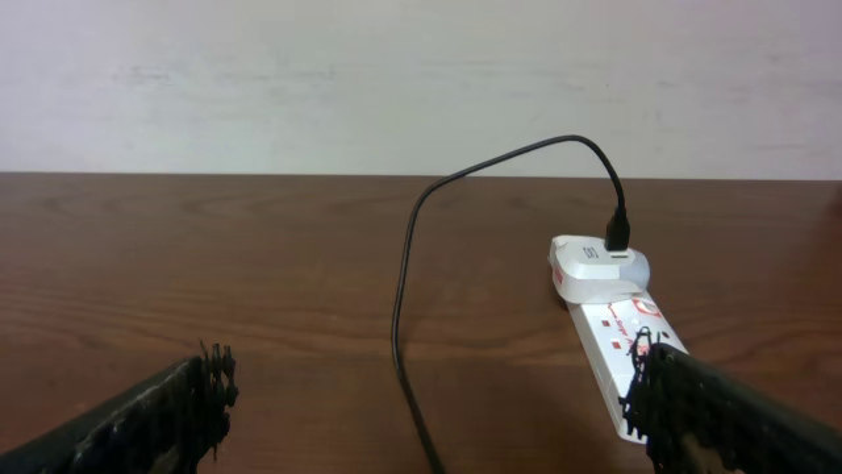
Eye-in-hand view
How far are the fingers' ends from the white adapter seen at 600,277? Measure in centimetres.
26.9 cm
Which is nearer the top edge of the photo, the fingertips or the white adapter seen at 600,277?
the white adapter seen at 600,277
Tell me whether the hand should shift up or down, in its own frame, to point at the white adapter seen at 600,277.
down
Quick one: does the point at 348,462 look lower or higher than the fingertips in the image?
lower
